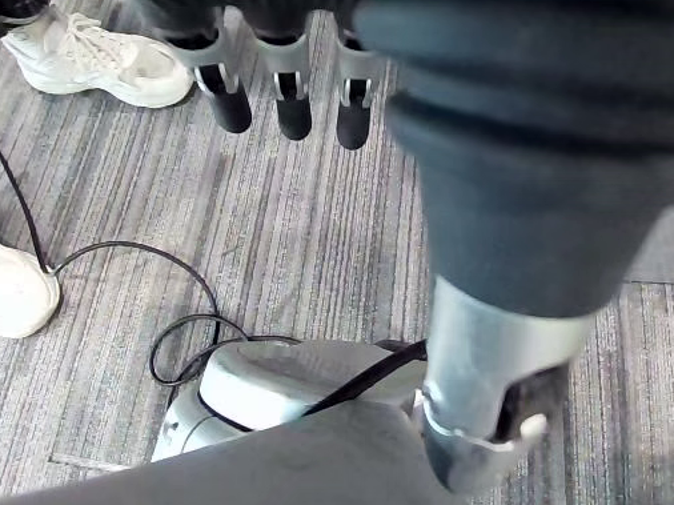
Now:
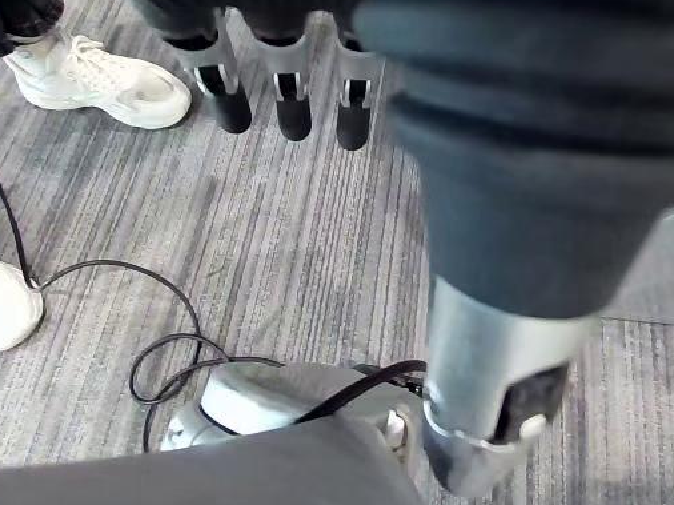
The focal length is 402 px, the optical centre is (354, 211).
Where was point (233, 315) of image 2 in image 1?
[250, 293]
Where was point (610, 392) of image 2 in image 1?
[652, 360]
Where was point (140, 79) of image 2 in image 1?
[141, 55]
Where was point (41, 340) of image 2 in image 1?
[61, 325]
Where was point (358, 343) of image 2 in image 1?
[380, 317]
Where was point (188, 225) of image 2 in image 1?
[199, 205]
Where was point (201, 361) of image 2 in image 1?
[221, 341]
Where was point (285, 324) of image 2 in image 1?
[303, 301]
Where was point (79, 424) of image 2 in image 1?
[103, 407]
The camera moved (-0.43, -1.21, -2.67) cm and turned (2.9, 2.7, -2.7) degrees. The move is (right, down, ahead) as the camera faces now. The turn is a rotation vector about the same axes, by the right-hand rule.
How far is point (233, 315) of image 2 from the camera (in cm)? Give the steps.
In image 1: (250, 293)
Lens distortion: small
Without the rotation = (250, 293) rotated by (-2.9, -2.7, 2.7) degrees = (224, 310)
Disparity in x = 224 - 233 = -9 px, too small to triangulate
Estimated depth ~ 52.0 cm
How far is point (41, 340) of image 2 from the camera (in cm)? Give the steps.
In image 1: (61, 325)
Lens distortion: small
Without the rotation = (61, 325) rotated by (-2.9, -2.7, 2.7) degrees = (20, 337)
Disparity in x = 20 - 41 = -21 px
Pixels from centre = 20 - 354 = -334 px
Depth = (focal length * move right - pixels from centre * move ahead) / disparity = (402 * (-0.43) - (-334) * (-2.67)) / (-21) = (-172.86 - 891.78) / (-21) = -1064.64 / (-21) = 50.7 cm
